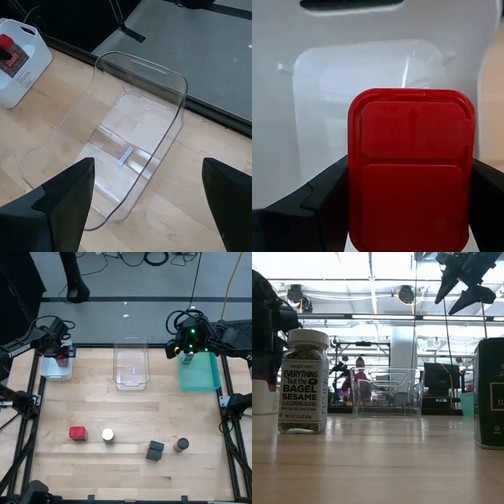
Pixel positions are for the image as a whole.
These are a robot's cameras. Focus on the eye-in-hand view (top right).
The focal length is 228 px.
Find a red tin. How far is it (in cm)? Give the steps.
Location: (409, 168)
Edge pixels: (348, 170), (471, 170)
Size in the image = 471 - 348 = 123 px
Real size: about 4.6 cm
Depth = focal length * real size / size in the image = 228 * 4.6 / 123 = 8.5 cm
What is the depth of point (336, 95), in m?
0.19
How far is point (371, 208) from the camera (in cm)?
8.3
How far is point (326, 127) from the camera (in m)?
0.19
